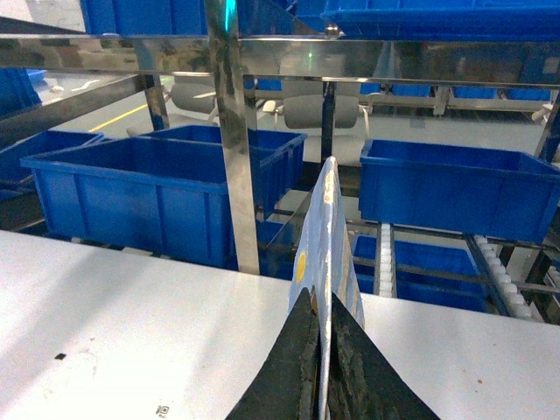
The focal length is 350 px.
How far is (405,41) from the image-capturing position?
0.340m

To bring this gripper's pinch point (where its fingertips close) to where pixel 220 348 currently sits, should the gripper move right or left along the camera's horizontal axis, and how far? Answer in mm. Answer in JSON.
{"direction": "left", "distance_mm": 98}

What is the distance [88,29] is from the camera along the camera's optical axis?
76.7cm

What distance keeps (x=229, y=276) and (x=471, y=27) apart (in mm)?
456

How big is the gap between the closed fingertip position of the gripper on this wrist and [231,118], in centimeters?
37.5

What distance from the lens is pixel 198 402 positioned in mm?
402

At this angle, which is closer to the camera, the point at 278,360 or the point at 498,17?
the point at 278,360

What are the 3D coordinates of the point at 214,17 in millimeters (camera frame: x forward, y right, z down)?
(373, -79, -217)

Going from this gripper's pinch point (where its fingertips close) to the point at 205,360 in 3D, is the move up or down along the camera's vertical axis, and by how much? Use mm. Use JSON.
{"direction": "down", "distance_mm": 159}

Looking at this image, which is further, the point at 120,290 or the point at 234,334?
the point at 120,290

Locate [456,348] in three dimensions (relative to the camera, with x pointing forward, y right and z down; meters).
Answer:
(0.451, 0.216, 0.168)

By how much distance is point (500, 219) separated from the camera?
0.844 meters

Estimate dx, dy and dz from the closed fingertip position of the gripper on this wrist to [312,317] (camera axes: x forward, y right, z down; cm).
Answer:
(-1.7, -0.3, 0.1)

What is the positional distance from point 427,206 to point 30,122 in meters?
1.039

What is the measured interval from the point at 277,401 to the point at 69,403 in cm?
46.1

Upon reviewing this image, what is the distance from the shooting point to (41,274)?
23.43 inches

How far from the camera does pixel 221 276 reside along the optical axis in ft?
1.884

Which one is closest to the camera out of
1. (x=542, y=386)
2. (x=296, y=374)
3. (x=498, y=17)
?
(x=296, y=374)

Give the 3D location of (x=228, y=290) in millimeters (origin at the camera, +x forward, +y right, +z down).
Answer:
(550, -93, 112)

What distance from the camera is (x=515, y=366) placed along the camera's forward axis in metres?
0.428

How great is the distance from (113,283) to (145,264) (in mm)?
58

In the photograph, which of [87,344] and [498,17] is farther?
[87,344]

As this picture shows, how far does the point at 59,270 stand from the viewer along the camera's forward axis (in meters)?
0.600

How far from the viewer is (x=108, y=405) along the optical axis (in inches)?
15.74

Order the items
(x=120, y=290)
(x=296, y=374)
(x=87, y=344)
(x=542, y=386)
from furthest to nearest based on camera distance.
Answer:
(x=120, y=290) > (x=87, y=344) > (x=542, y=386) > (x=296, y=374)

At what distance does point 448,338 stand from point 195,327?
344 mm

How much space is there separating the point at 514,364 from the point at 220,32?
20.61 inches
